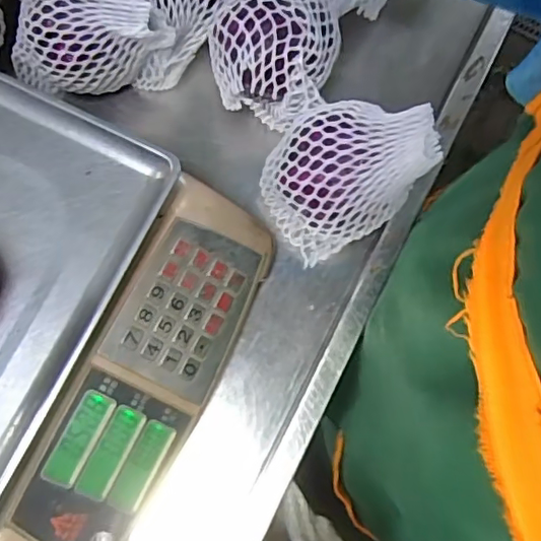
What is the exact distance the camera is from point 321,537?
537 millimetres

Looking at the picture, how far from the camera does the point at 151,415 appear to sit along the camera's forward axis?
0.49 m

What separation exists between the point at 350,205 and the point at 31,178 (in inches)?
10.39

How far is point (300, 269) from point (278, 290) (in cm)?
3.0

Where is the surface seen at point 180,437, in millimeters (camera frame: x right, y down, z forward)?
(-77, 140, 498)

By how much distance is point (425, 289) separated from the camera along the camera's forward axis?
0.35 m

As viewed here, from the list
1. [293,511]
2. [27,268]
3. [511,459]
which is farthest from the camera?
[293,511]

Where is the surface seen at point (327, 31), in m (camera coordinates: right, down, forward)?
(0.053, -0.222, 0.526)

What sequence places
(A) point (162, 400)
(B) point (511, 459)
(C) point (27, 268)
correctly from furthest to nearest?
(A) point (162, 400) > (C) point (27, 268) > (B) point (511, 459)

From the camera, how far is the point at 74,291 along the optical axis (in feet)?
1.44

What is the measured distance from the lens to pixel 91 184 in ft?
1.50

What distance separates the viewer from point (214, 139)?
588 mm

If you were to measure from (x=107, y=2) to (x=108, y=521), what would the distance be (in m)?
0.44

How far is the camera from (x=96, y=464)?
1.529 feet

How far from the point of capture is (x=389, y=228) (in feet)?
1.76

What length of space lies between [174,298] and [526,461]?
0.30 meters

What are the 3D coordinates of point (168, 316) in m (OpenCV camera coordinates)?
(-0.085, 0.038, 0.483)

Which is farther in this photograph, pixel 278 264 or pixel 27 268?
pixel 278 264

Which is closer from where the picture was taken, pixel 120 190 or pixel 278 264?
pixel 120 190

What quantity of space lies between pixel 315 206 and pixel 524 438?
0.908 ft

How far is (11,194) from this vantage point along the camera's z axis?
450 mm

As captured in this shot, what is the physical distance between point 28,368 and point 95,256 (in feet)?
0.32

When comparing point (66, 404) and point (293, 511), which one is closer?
point (66, 404)
